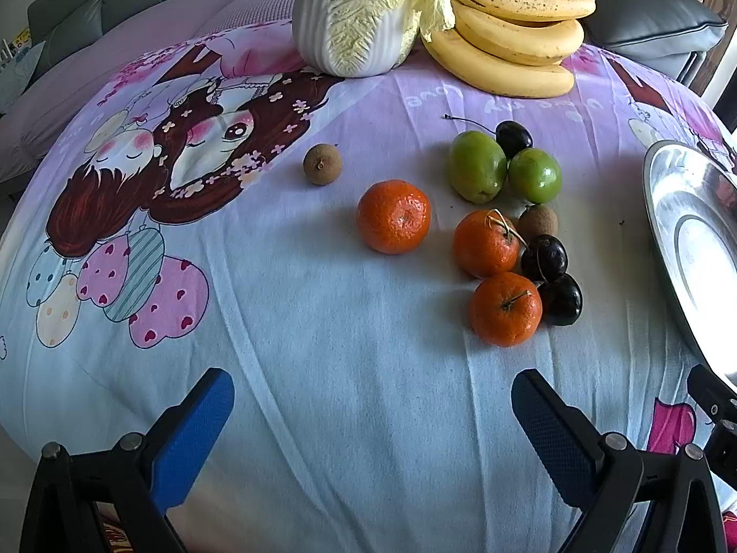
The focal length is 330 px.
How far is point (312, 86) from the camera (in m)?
0.262
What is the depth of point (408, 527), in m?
0.123
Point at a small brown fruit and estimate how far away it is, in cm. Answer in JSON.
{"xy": [323, 164], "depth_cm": 19.6}
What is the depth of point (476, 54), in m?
0.228
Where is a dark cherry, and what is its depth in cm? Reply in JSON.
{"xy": [561, 297], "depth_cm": 15.1}
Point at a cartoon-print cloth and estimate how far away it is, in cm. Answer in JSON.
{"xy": [172, 244], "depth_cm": 19.8}
